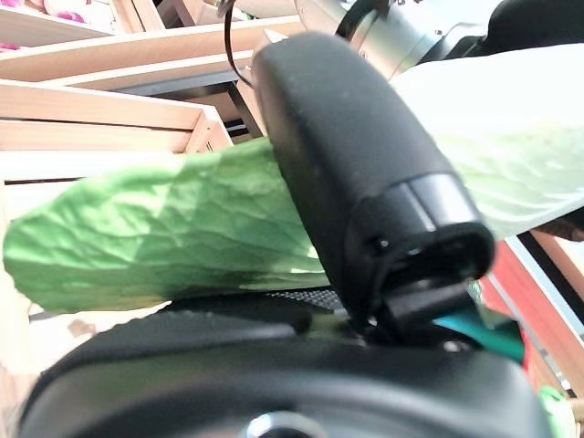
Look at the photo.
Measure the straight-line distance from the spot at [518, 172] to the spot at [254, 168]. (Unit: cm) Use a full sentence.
The spot at [518, 172] and the spot at [254, 168] are 7.3 cm apart.
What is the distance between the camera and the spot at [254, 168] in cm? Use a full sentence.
Judging by eye, the spot at [254, 168] is 6.9 cm from the camera.
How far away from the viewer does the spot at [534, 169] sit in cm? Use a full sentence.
The estimated depth of the spot at [534, 169] from the camera is 7.8 cm.
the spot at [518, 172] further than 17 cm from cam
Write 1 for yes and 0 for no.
0
